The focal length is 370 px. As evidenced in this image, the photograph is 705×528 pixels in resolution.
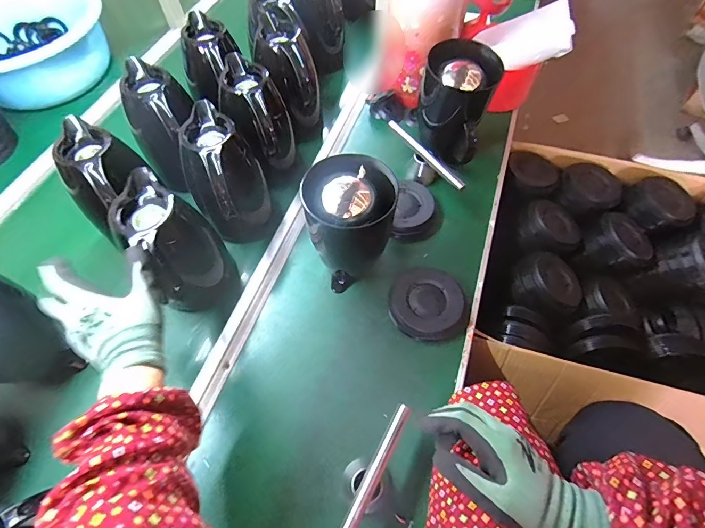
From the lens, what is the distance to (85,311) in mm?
387

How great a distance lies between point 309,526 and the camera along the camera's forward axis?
18.34 inches

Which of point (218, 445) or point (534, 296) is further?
point (534, 296)

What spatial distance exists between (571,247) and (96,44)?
3.894ft

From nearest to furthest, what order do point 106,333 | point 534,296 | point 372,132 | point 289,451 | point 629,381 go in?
point 106,333, point 289,451, point 629,381, point 534,296, point 372,132

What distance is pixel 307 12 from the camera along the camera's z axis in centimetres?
86.5

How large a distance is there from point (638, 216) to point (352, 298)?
615 millimetres

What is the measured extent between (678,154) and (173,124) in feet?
7.590

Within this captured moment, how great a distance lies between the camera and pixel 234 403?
0.540 m

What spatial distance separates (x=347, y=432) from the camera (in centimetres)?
52.2

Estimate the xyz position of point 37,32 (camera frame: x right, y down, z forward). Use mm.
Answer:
(-802, -589, 943)

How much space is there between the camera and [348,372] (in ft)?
1.826

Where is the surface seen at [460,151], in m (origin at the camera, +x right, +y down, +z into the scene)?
(0.219, -0.227, 0.751)

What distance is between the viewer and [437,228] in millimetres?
685

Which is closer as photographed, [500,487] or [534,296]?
[500,487]

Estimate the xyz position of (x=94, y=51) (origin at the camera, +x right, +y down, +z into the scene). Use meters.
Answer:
(-0.627, -0.517, 0.902)

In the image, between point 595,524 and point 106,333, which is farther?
point 106,333

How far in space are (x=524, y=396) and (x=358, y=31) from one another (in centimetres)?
104.8

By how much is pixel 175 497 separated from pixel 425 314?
0.396 meters

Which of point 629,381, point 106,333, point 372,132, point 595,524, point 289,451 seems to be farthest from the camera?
point 372,132

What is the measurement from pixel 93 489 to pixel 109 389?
10.4cm

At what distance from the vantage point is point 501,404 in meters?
0.449

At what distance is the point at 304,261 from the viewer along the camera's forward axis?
65.9 cm
